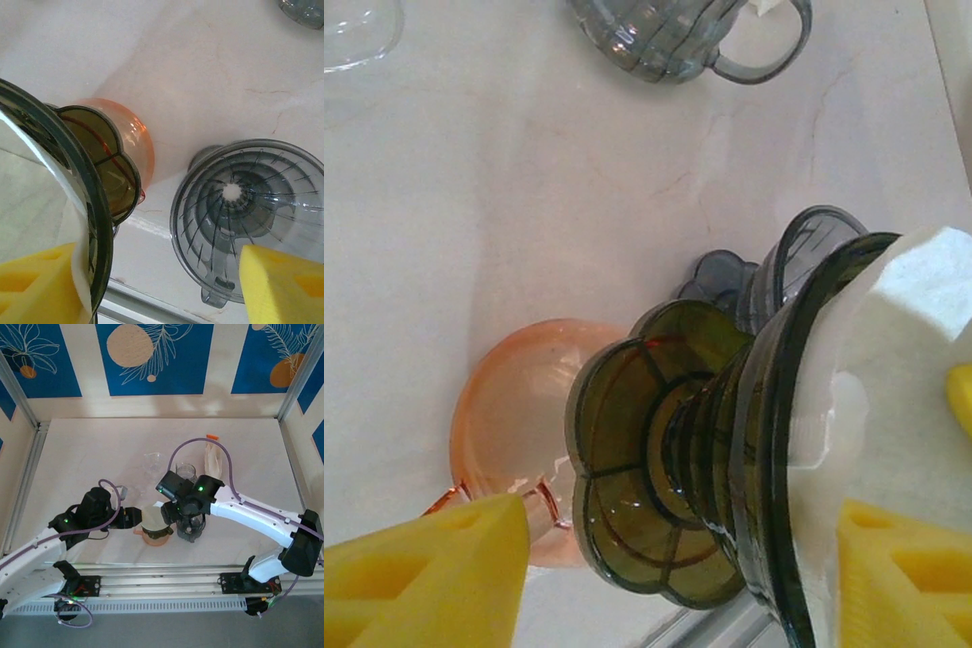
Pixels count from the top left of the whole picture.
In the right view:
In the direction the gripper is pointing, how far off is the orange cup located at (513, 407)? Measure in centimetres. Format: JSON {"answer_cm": 12}
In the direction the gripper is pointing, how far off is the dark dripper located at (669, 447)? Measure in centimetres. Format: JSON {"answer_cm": 6}
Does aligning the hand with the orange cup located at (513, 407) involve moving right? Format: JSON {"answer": false}
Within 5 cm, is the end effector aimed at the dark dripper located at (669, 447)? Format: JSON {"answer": true}
